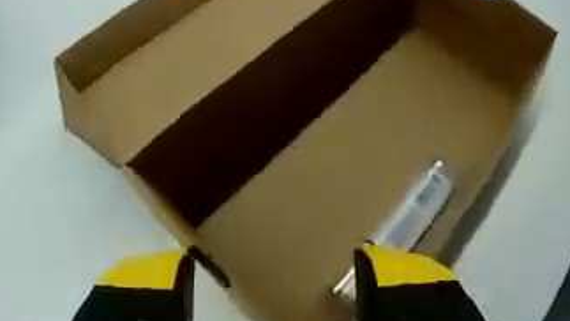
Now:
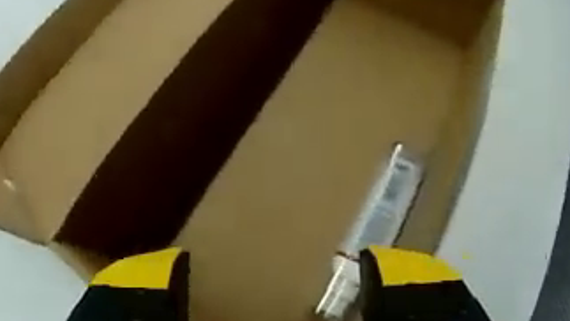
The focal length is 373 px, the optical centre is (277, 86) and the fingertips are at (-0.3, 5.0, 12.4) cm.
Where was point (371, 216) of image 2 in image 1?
[403, 215]
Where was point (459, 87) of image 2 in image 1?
[501, 122]
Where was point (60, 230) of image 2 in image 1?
[132, 160]
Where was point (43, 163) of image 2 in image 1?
[121, 109]
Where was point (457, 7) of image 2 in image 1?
[512, 54]
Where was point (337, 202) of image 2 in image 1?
[375, 200]
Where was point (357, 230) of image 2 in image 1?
[388, 224]
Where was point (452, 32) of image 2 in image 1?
[504, 74]
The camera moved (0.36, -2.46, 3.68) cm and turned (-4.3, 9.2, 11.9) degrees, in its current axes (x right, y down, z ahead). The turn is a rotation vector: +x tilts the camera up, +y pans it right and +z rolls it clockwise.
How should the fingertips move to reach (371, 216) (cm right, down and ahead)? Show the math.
In image 1: (403, 215)
Lens distortion: significant, but it mostly cancels in the depth
Without the rotation = (403, 215) rotated by (4.3, -9.2, -11.9) degrees = (357, 159)
Disparity in y = 159 - 216 = -57 px
Pixels from centre = 159 - 86 = 73 px
Depth = (focal length * move down - pixels from centre * move ahead) / disparity = (373 * (-2.46) - 73 * 3.68) / (-57) = (-917.58 - 268.64) / (-57) = -1186.22 / (-57) = 20.8 cm
Right of the camera ~ 5.7 cm
Down from the camera ~ 7.8 cm
From the fingertips = (right, down, depth) - fingertips = (5.7, 7.8, 20.8) - (-0.3, 5.0, 12.4) = (6.0, 2.8, 8.4) cm
Would the fingertips close on that exact spot? no
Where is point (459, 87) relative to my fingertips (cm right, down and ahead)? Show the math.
In image 1: (501, 122)
Lens distortion: too large to triangulate
Depth by eye ~ 26.4 cm
Right of the camera ~ 14.1 cm
Down from the camera ~ 0.1 cm
From the fingertips = (right, down, depth) - fingertips = (14.1, 0.1, 26.4) - (-0.3, 5.0, 12.4) = (14.4, -4.9, 14.0) cm
Would the fingertips close on that exact spot? no
